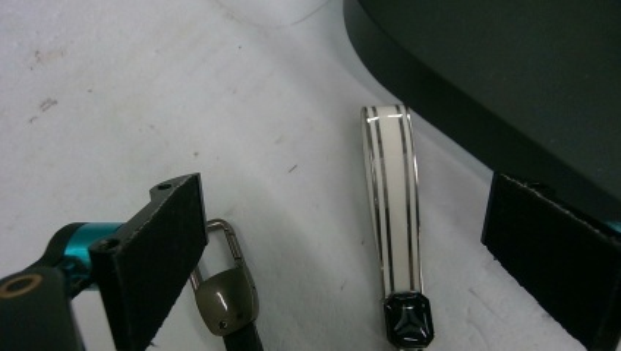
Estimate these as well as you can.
Checking: how far is the bronze snap clasp at 229,297 from my camera right now? Answer: 4.4 in.
is the black oval tray at 498,72 closer than 4 in to the camera
Yes or no? Answer: no
what is the distance from camera to the point at 517,108 minus the distance to the point at 536,272 Answer: It's 2.6 in deeper.
the point at 519,261 further from lens than the point at 182,168
Yes or no? Answer: no
Tell me how far it is between the bronze snap clasp at 229,297 and the black oval tray at 498,72. Answer: About 6.0 in, straight-line.
Of the two, the point at 538,318 and the point at 94,87, which is closest to the camera? Answer: the point at 538,318
How far away from the viewer does the point at 479,307 sit? Answer: 4.6 in or so.
how far apart the point at 94,87 and the point at 519,261 Answer: approx 7.5 in
